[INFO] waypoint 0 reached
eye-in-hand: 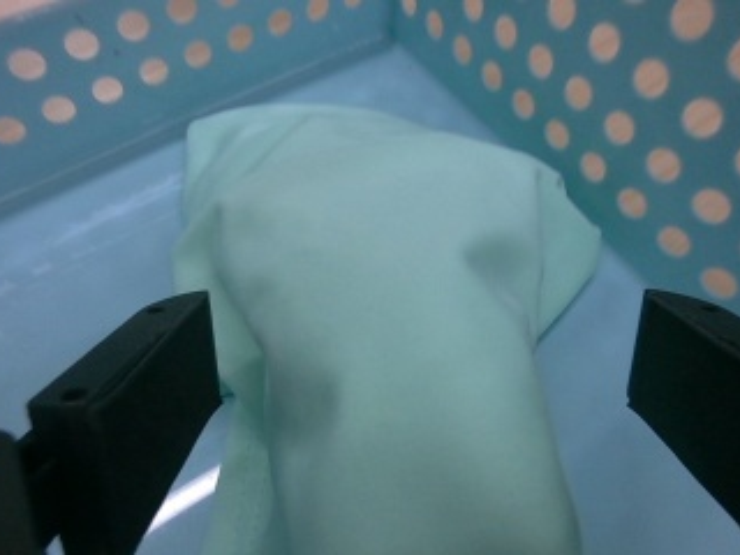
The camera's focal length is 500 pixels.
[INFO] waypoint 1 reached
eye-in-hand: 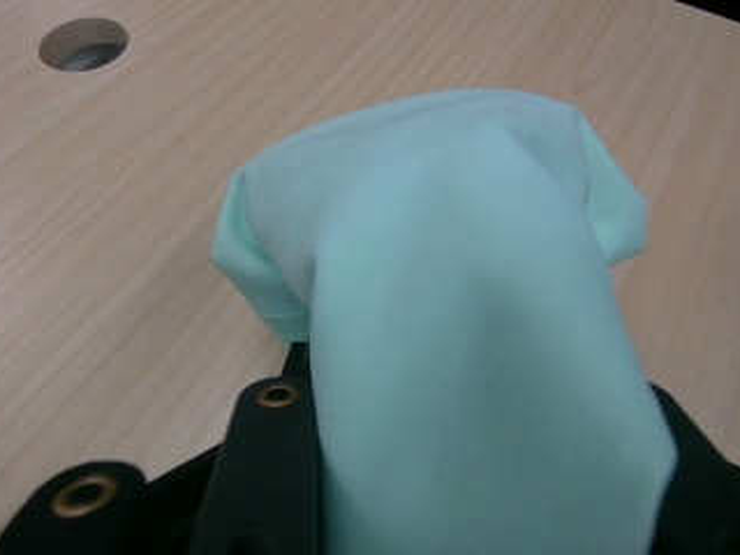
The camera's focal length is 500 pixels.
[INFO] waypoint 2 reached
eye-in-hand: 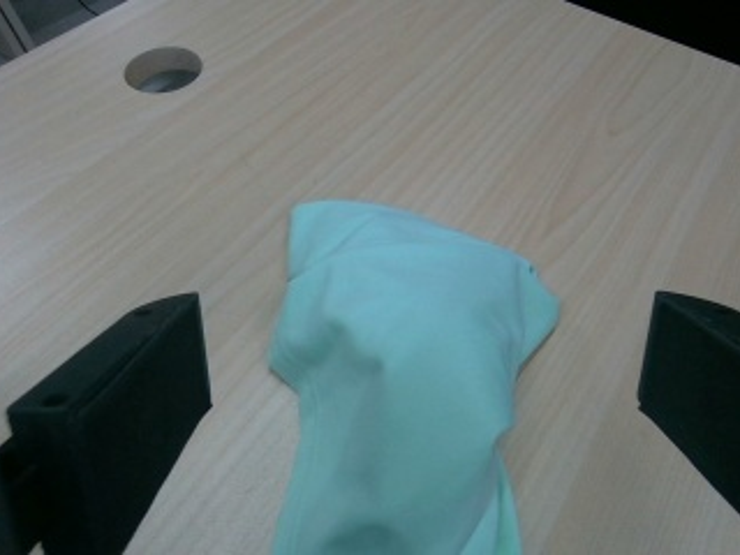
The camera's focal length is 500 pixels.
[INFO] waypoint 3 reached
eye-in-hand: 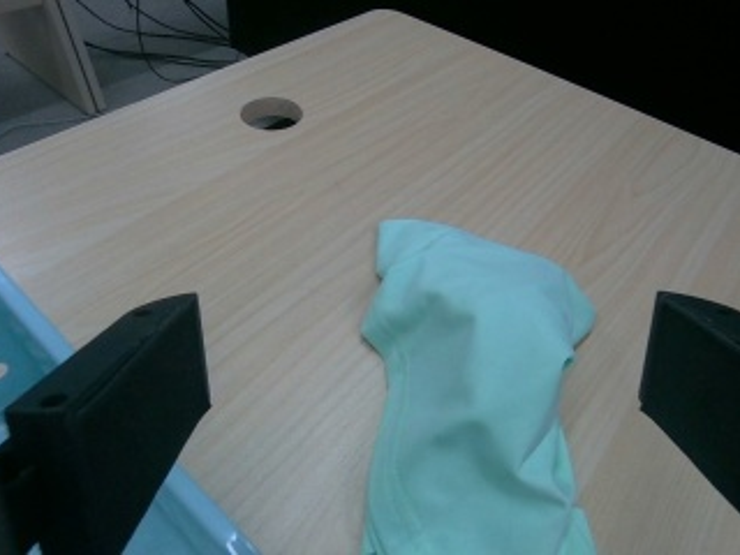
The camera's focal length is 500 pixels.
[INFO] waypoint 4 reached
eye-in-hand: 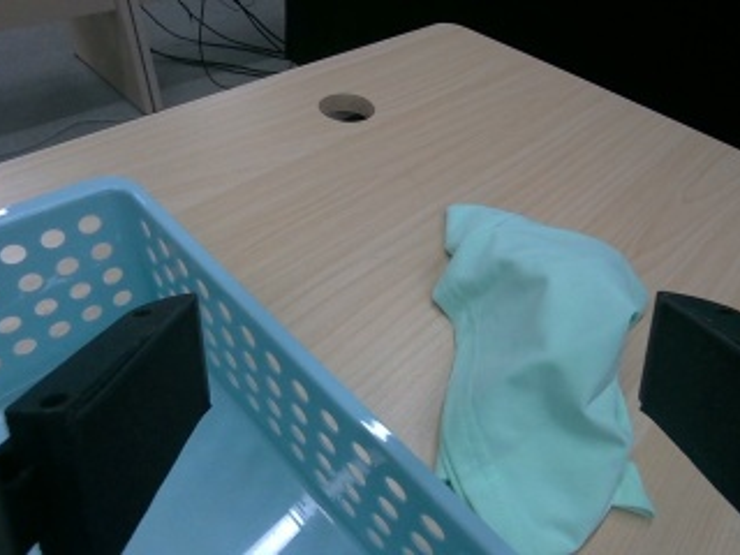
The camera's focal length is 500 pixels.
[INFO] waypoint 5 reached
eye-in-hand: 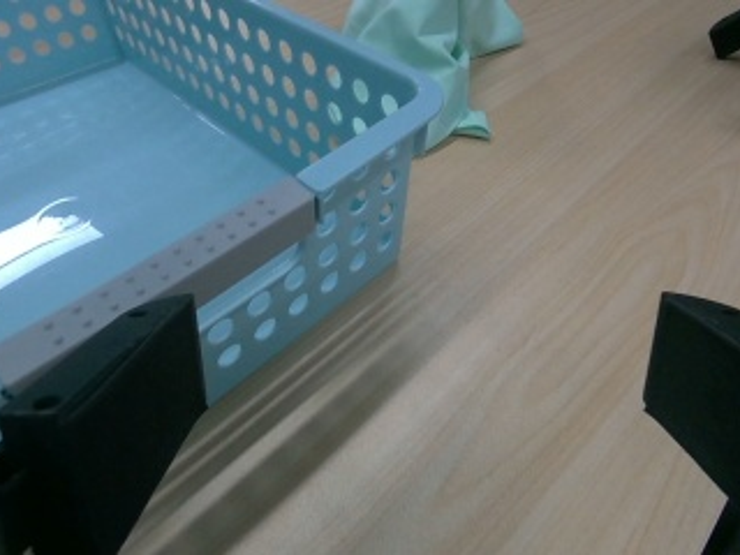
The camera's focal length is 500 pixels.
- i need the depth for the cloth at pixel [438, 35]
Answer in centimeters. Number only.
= 27.5
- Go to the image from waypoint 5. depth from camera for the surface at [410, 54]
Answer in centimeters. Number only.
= 27.4
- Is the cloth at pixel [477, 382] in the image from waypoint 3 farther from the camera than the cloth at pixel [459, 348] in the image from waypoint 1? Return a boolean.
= true
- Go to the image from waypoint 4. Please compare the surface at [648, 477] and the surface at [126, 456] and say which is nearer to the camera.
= surface at [126, 456]
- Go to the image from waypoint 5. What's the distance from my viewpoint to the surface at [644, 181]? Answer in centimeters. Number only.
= 26.1
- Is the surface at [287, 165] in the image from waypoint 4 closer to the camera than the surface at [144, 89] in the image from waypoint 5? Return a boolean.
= false
